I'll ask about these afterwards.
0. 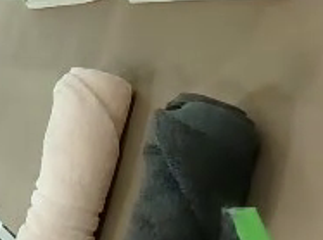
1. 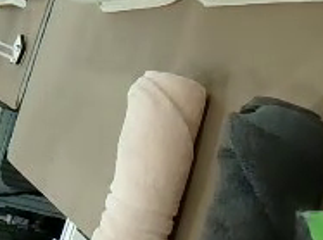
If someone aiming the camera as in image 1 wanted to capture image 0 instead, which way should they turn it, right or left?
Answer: Right
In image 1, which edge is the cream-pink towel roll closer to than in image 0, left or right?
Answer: Right
